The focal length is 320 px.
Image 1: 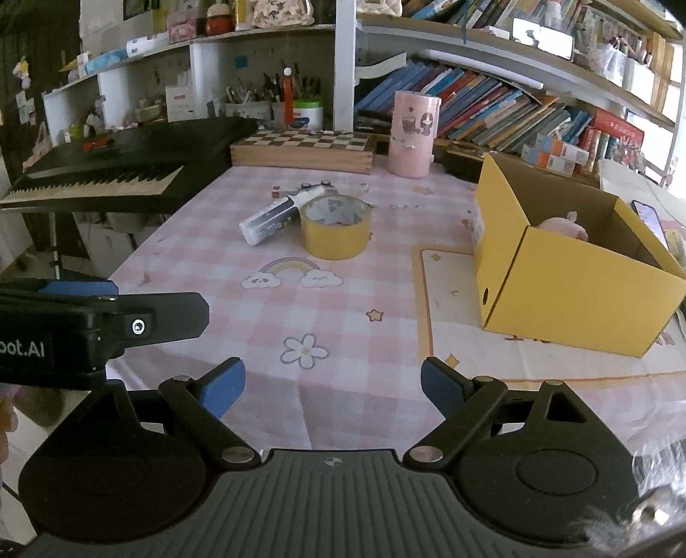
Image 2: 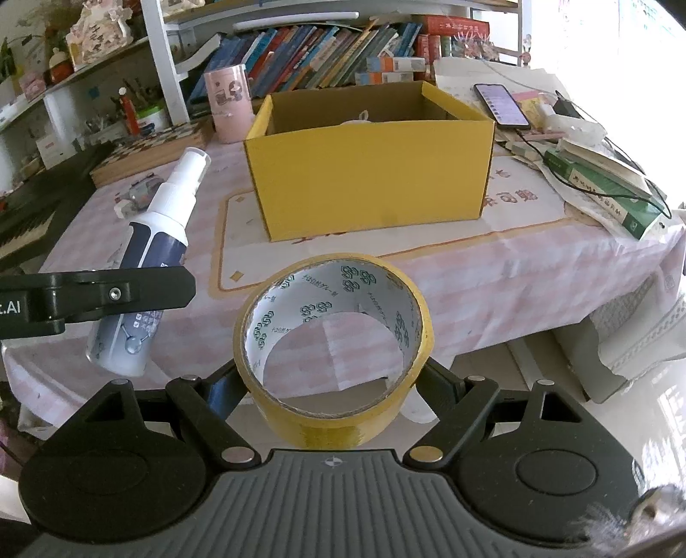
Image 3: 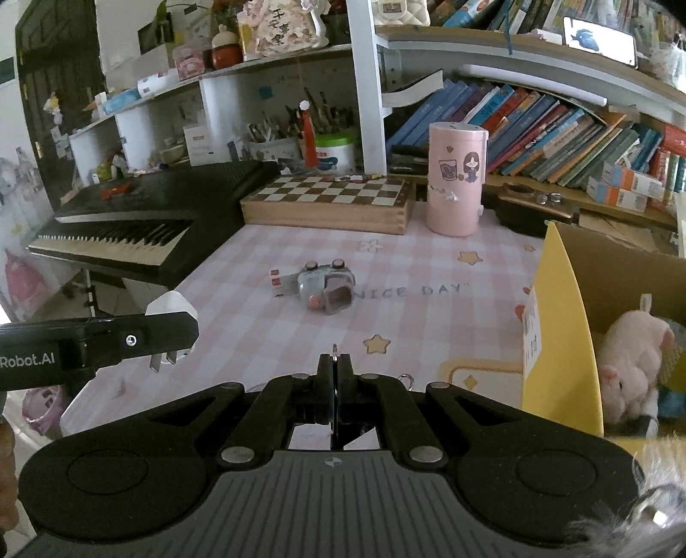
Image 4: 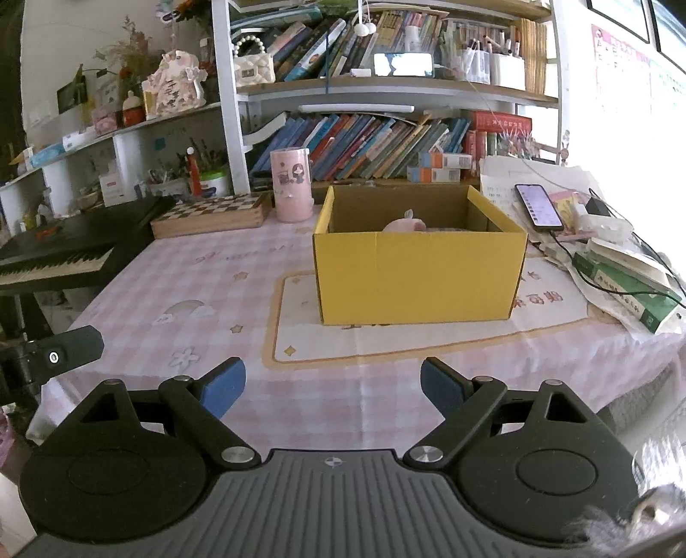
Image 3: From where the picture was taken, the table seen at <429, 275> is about 393 mm away.
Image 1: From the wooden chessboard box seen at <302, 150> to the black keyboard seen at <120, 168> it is 458 mm.
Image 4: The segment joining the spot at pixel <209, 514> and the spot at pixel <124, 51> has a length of 1193 mm.
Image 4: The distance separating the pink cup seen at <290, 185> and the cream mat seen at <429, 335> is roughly 467 mm.
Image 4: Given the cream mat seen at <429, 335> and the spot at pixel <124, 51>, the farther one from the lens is the spot at pixel <124, 51>.
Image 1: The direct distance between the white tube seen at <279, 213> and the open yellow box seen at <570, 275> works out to 324 mm.
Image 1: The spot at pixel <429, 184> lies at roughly 568 mm from the camera.
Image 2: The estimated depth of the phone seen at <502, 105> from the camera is 511 mm.
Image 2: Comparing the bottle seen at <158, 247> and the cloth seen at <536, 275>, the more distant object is the cloth.
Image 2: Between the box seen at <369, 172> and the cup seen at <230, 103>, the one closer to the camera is the box.
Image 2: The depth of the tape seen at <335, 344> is 330 mm.
